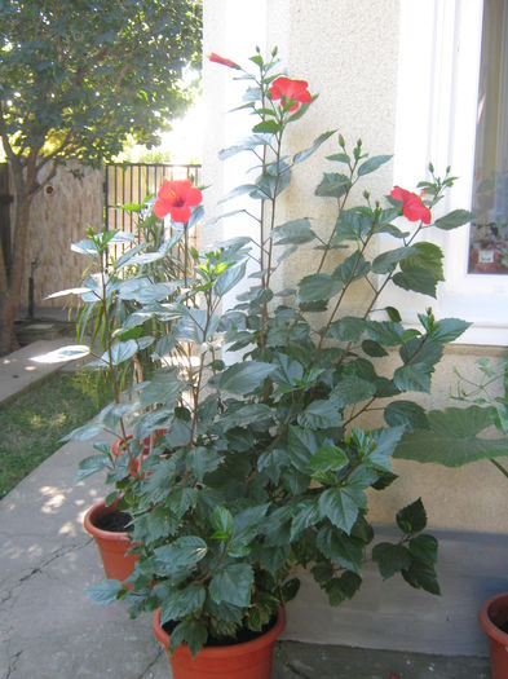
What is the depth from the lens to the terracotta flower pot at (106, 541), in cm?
287.9
